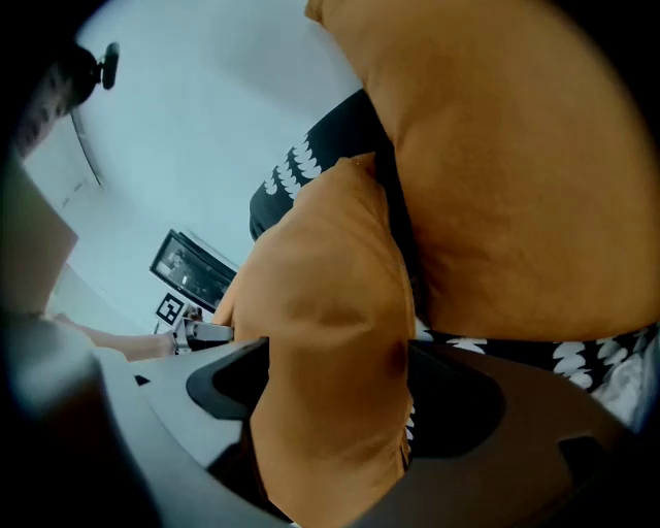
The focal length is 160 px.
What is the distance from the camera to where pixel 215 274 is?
1.058 meters

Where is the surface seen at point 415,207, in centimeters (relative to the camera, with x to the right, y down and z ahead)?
(7.5, -5.2, 12.7)

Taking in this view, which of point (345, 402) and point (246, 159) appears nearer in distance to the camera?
point (345, 402)

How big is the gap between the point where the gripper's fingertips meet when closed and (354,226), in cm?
10.1

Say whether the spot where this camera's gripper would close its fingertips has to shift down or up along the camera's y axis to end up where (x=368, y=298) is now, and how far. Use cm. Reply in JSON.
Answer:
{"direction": "up", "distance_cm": 2.7}

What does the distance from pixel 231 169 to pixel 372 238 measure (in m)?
0.544

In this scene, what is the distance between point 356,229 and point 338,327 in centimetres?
8.7

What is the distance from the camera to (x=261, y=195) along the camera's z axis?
395 mm

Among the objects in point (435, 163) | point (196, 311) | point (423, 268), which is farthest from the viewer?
point (196, 311)

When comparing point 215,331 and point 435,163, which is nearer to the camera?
point 435,163

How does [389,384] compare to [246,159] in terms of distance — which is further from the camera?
[246,159]

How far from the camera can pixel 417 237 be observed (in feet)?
0.466

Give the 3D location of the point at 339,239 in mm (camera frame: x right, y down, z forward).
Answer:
(7, -23, 136)

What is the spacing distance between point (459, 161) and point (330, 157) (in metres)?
0.222

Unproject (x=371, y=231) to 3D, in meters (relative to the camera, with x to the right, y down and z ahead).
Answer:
(0.037, -0.032, 0.142)

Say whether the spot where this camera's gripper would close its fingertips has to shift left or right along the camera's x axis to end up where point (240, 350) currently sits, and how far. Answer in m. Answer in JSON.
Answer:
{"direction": "left", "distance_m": 0.036}

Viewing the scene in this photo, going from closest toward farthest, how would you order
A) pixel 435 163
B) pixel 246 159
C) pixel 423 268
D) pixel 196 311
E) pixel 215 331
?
pixel 435 163 → pixel 423 268 → pixel 215 331 → pixel 196 311 → pixel 246 159

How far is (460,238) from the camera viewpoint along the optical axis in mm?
98

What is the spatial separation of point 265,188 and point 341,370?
1.411 ft

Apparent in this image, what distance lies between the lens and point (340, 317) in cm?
11.3

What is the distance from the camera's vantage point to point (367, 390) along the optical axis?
10.6 cm

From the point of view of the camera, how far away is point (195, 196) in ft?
1.865

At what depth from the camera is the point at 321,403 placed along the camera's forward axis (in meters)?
0.096

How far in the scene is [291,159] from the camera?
28.6 cm

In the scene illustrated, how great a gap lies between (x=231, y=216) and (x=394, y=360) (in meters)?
0.782

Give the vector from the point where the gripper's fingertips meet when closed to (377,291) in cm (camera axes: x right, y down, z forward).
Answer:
(4.4, -3.2, 1.6)

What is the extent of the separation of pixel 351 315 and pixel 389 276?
0.144ft
